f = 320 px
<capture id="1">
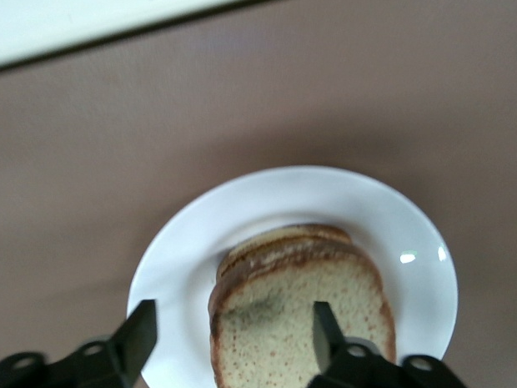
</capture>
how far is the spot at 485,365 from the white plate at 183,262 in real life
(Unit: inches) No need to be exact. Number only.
11

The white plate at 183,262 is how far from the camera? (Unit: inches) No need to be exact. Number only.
8

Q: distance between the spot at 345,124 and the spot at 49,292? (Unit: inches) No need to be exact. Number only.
10

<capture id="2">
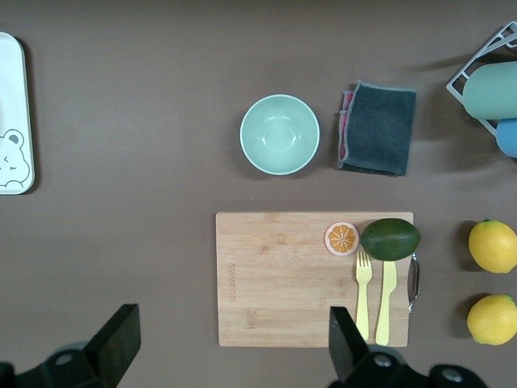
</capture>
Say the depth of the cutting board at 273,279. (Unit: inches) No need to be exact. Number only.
22

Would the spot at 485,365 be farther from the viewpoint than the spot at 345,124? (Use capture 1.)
yes

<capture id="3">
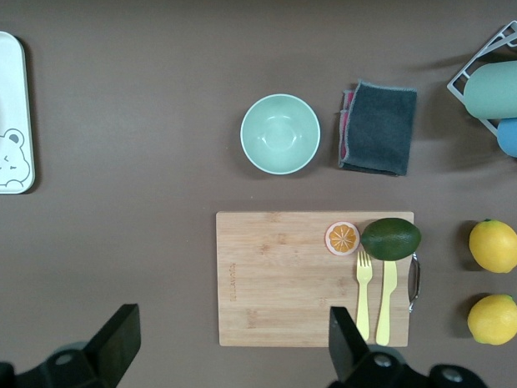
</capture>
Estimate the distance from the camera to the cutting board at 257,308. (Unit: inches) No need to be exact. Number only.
22

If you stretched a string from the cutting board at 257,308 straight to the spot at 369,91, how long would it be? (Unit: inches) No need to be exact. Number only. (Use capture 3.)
16

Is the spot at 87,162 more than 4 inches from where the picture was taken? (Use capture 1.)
yes

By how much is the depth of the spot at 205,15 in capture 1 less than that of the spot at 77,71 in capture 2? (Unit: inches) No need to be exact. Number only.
14

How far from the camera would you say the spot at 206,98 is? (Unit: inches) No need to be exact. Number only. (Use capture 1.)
8

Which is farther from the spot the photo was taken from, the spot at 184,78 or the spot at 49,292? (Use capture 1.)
spot at 49,292

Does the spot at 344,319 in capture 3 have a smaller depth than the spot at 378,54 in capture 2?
yes

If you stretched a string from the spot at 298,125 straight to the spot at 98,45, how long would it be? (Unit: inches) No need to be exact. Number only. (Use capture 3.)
14

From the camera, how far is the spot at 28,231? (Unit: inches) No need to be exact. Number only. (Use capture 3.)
22

